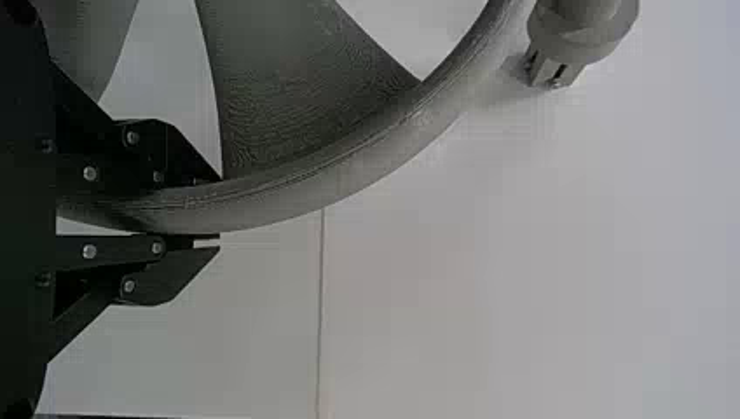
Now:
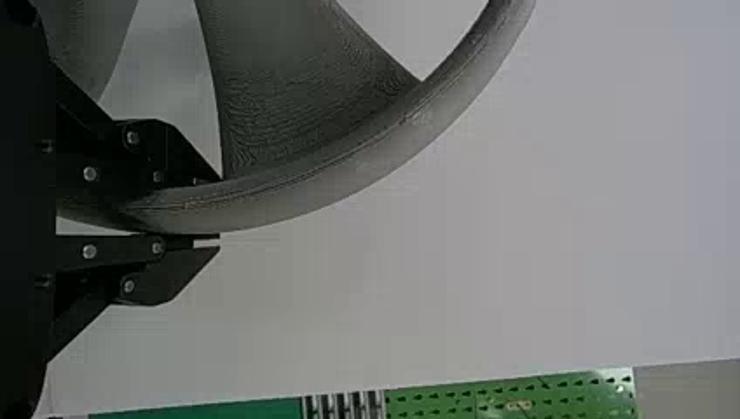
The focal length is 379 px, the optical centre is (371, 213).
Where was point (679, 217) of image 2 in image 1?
out of view
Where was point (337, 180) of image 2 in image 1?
moved
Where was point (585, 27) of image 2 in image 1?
out of view
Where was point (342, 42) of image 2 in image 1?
moved
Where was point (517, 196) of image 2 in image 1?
out of view
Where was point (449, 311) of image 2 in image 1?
out of view
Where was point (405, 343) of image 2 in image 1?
[707, 382]
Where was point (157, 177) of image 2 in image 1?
on the gripper
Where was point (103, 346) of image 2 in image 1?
[378, 354]
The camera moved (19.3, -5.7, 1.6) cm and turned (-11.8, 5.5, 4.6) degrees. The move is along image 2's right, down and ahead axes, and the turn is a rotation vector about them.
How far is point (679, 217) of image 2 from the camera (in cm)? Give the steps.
Match in image 1: out of view, so can't triangulate
Estimated depth: about 28.9 cm
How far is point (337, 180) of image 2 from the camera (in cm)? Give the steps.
Match in image 1: it moved, so can't triangulate
Estimated depth: about 11.3 cm
